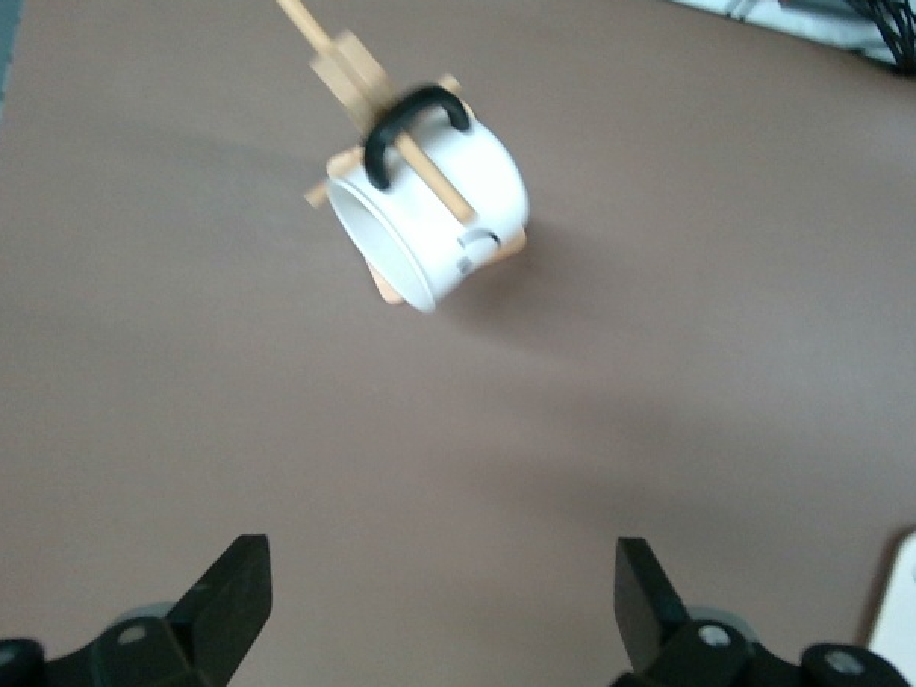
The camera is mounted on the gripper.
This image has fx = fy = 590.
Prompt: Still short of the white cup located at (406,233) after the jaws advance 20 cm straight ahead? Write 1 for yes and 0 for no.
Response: 0

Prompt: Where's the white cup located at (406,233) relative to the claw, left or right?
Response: Left.

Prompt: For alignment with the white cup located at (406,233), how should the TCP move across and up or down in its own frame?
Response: Left 2.9 cm; up 10.9 cm.

